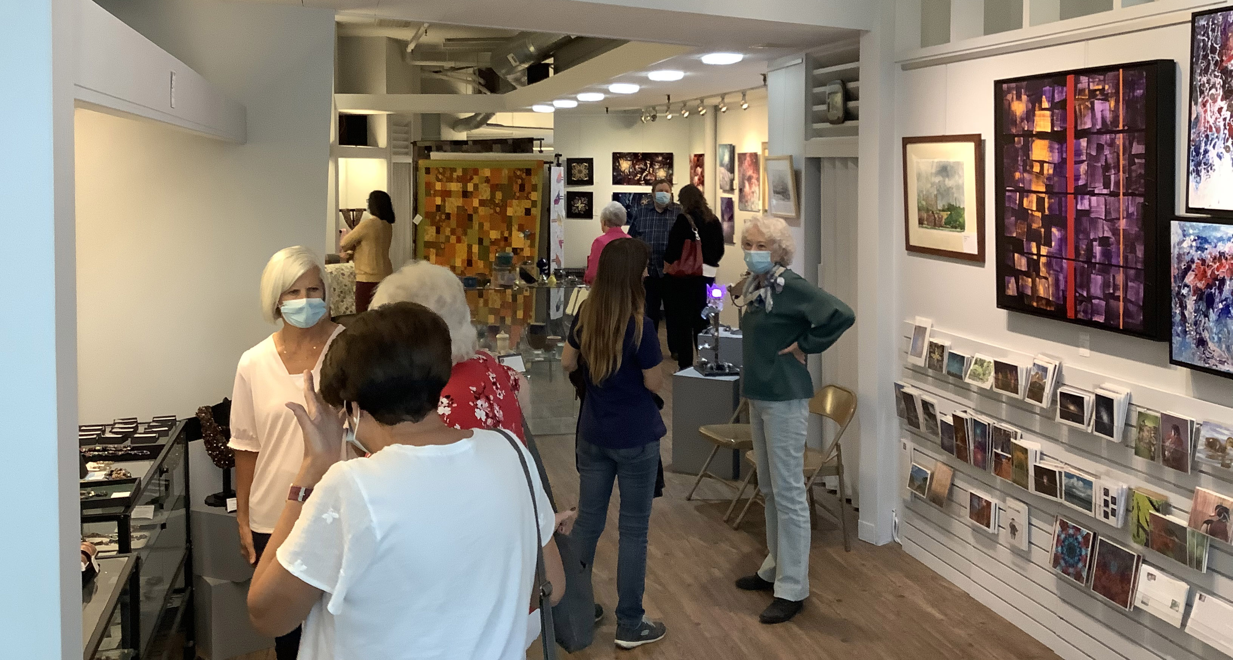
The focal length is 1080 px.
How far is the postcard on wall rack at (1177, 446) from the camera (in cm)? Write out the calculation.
Opposite edges: (1177, 414), (1174, 469)
True size ≈ 17.9 cm
Size in pixels = √((1177 − 1174)² + (469 − 414)²) = 55 px
Depth = focal length × true size / size in pixels = 1080 × 17.9 / 55 = 351.5 cm
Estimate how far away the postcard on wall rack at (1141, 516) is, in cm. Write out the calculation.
Opposite edges: (1144, 488), (1144, 545)
True size ≈ 19.8 cm
Size in pixels = 545 − 488 = 57 px
Depth = focal length × true size / size in pixels = 1080 × 19.8 / 57 = 375.2 cm
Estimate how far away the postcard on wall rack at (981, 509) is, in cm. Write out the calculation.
Opposite edges: (968, 491), (996, 532)
True size ≈ 22.0 cm
Size in pixels = √((996 − 968)² + (532 − 491)²) = 50 px
Depth = focal length × true size / size in pixels = 1080 × 22.0 / 50 = 475.2 cm
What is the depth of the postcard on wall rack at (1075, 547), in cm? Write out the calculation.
Opposite edges: (1057, 516), (1086, 586)
True size ≈ 28.8 cm
Size in pixels = √((1086 − 1057)² + (586 − 516)²) = 76 px
Depth = focal length × true size / size in pixels = 1080 × 28.8 / 76 = 409.3 cm
